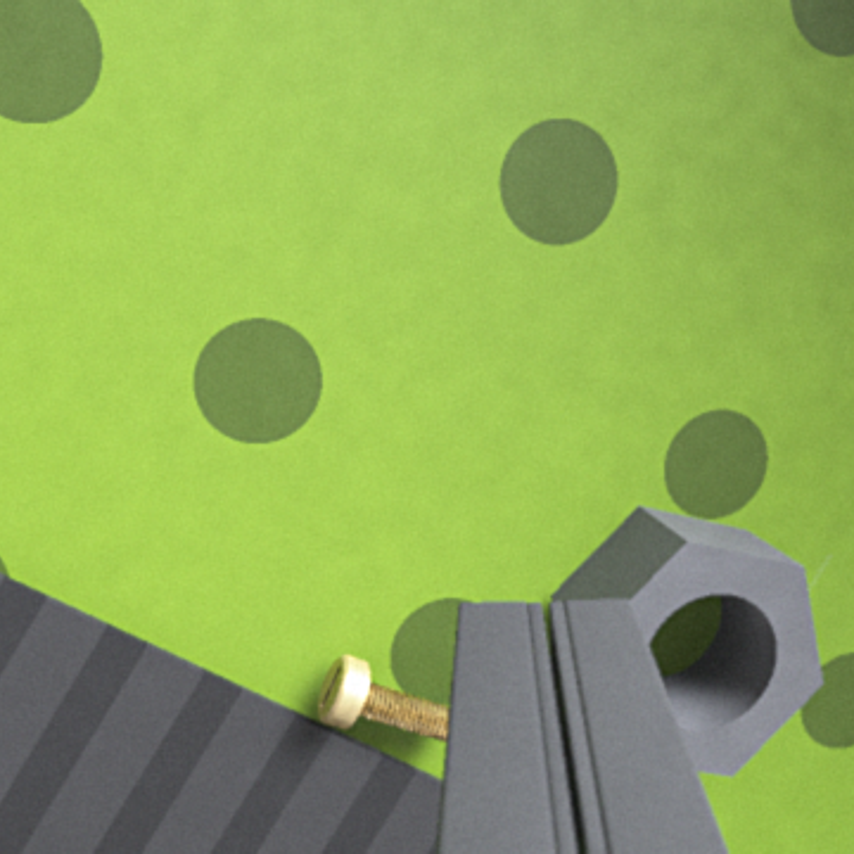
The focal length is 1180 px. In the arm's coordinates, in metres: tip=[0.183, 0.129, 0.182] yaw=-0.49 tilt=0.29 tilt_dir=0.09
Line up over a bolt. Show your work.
Bolt: at (375, 700)
Going straight down, the gripper lands at: (376, 458)
Gap right in the picture ~ -0.003 m
Gap up in the picture ~ -0.040 m
Picture right, in the arm's axes = (cos(yaw), sin(yaw)) = (cos(-0.49), sin(-0.49)) = (0.882, -0.471)
Picture up, in the arm's axes = (-sin(yaw), cos(yaw)) = (0.471, 0.882)
Move = gap right * picture right + gap up * picture up = -0.003 * (0.882, -0.471) + (-0.040) * (0.471, 0.882) = (-0.021, -0.034) m
New position = tip + move = (0.183, 0.129) + (-0.021, -0.034) = (0.162, 0.095) m
Distance to move = sqrt((-0.021)**2 + (-0.034)**2) = 0.040 m
Already lined up (within 0.02 m)? 0.040 >= 0.02, so no
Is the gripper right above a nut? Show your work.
Nut: at (746, 644)
Going straight down, the gripper lands at: (376, 458)
Gap right in the picture ~ 0.063 m
Gap up in the picture ~ -0.037 m
Picture right, in the arm's axes = (cos(yaw), sin(yaw)) = (cos(-0.49), sin(-0.49)) = (0.882, -0.471)
Picture up, in the arm's axes = (-sin(yaw), cos(yaw)) = (0.471, 0.882)
Move = gap right * picture right + gap up * picture up = 0.063 * (0.882, -0.471) + (-0.037) * (0.471, 0.882) = (0.038, -0.062) m
New position = tip + move = (0.183, 0.129) + (0.038, -0.062) = (0.221, 0.067) m
Distance to move = sqrt(0.038**2 + (-0.062)**2) = 0.073 m
Lined up (within 0.02 m)? 0.073 >= 0.02, so no
